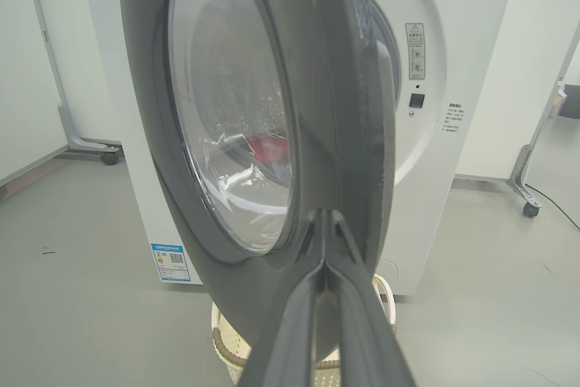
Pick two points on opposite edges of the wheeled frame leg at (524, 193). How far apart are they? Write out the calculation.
Actual size ≈ 24.5 cm
Endpoints: (518, 157), (528, 217)
Size in pixels = √((528 − 518)² + (217 − 157)²) = 61 px
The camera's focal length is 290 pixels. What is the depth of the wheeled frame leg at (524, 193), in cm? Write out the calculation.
Distance = focal length × actual size ÷ size in pixels = 290 × 24.5 ÷ 61 = 116.5 cm
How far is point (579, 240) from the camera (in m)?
0.968
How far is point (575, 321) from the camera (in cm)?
66.1
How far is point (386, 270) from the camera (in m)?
0.620
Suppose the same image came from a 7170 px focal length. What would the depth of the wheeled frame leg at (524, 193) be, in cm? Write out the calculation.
Distance = focal length × actual size ÷ size in pixels = 7170 × 24.5 ÷ 61 = 2879.8 cm
